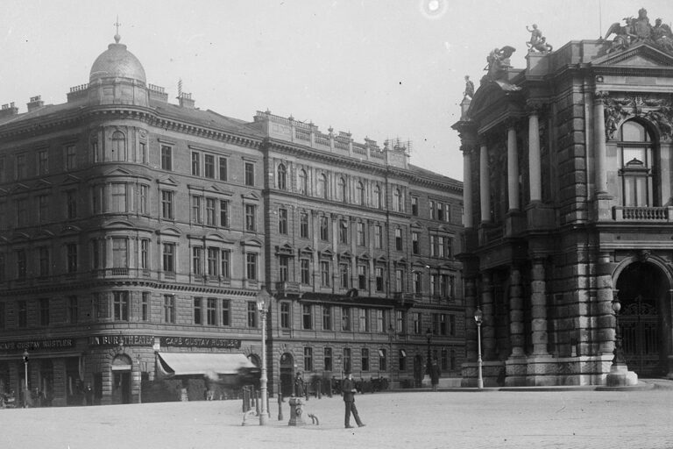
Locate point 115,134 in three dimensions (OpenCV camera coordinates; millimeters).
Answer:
(-15054, -6111, 79750)

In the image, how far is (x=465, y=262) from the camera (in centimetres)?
6412

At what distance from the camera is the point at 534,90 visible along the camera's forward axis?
54531 millimetres

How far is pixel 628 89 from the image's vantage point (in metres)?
52.2

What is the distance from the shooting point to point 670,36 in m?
53.6

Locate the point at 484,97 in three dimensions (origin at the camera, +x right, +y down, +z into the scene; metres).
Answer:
(7.64, -6.56, 60.69)

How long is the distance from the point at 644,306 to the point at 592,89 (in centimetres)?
1020

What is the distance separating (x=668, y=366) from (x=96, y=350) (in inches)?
1584

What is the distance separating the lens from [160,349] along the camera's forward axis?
262 ft

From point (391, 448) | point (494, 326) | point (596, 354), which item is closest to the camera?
point (391, 448)

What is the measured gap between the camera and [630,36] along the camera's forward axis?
174 feet

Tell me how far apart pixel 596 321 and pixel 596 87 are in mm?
10385

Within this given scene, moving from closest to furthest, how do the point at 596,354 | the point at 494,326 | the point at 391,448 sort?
the point at 391,448 < the point at 596,354 < the point at 494,326

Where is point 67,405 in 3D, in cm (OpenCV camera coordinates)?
(-1800, 1213, 7856)

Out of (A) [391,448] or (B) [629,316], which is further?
(B) [629,316]

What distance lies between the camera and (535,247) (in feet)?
177

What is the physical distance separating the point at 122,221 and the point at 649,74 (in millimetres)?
39511

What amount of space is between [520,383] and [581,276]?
6.09 metres

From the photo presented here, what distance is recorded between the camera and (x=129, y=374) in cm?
7788

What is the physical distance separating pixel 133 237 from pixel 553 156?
114ft

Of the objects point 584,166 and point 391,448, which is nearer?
point 391,448

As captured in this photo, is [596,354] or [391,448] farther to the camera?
[596,354]

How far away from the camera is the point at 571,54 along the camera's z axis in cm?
5334
